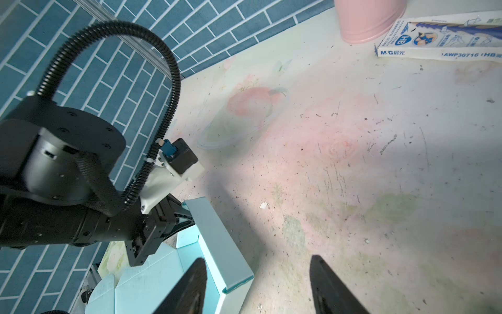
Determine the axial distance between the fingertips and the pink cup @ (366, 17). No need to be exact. 26 cm.
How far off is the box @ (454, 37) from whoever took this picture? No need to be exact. 21 cm.
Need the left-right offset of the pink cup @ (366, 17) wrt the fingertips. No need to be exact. Right: 17 cm.
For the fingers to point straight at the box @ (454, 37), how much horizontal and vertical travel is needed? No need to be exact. Right: 23 cm / up: 12 cm.
